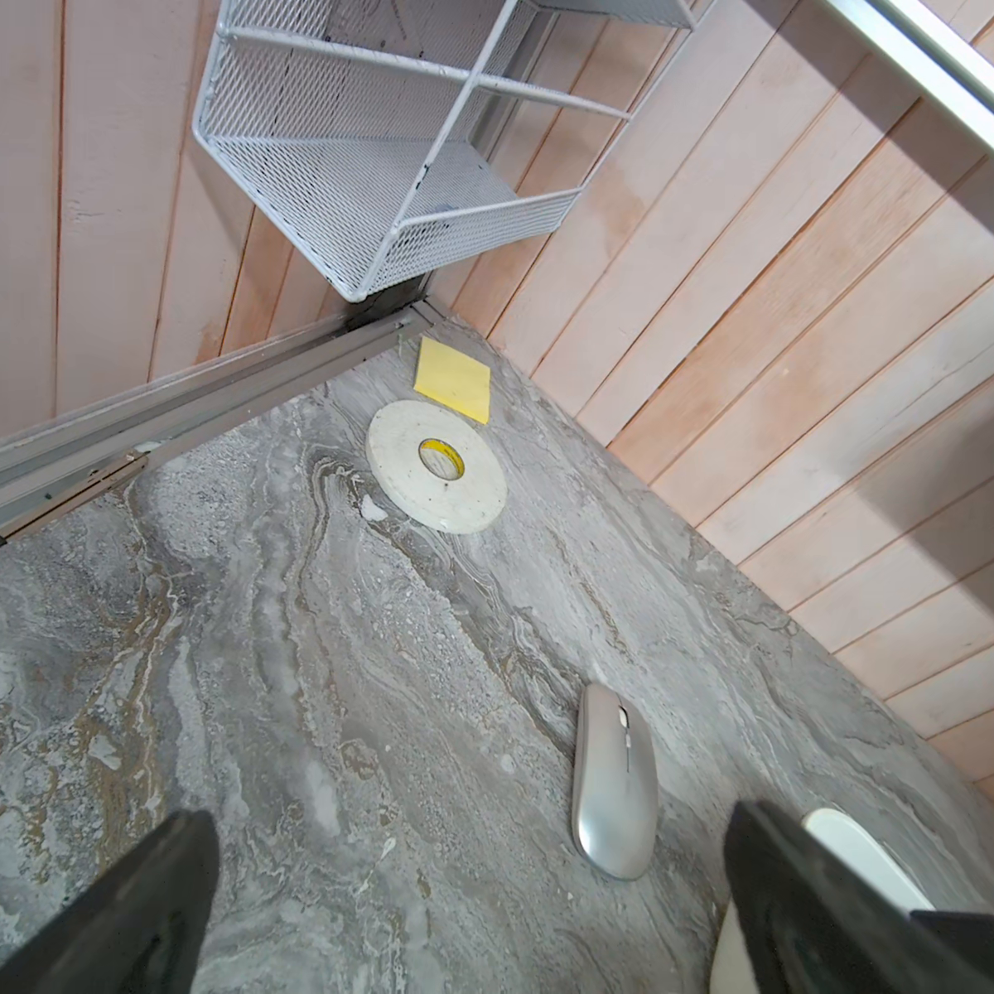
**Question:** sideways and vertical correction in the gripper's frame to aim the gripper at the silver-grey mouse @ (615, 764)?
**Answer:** To center the silver-grey mouse @ (615, 764) on the tool axis, the gripper moves 8.6 centimetres right and 19.0 centimetres down.

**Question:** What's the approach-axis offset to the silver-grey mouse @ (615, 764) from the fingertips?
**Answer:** Along where the gripper points, the separation between its tips and the silver-grey mouse @ (615, 764) is 17.0 centimetres.

